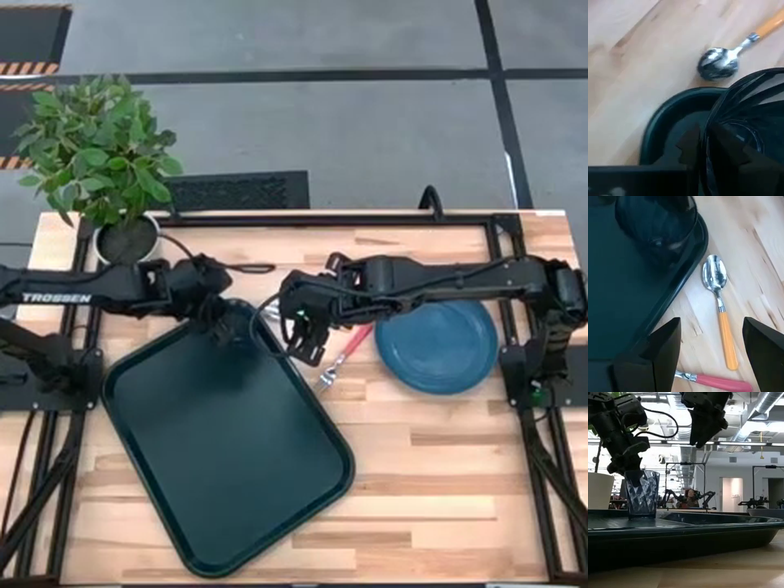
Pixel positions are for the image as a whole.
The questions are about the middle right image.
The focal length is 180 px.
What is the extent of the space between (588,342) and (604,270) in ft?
0.37

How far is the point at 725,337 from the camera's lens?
288 mm

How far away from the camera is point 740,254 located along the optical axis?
32.2 cm

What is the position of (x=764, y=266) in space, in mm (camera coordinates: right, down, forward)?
(148, -52, 323)

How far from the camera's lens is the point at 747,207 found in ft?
1.12

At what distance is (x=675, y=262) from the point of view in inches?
11.95

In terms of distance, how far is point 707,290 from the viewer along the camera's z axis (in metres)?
0.30

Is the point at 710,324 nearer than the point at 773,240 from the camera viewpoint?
Yes

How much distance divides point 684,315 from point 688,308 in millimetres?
14

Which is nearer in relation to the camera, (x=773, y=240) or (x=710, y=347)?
(x=710, y=347)

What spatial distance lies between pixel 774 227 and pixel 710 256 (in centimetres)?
15.8

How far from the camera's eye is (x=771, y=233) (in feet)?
1.10

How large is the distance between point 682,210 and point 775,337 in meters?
0.19

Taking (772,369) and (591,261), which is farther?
(591,261)

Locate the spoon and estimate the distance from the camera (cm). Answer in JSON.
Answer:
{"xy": [720, 307], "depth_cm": 29.5}

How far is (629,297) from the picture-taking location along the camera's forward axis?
0.943ft

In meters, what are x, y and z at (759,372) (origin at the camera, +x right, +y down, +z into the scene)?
(0.036, 0.038, 0.083)

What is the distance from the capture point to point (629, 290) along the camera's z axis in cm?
28.9
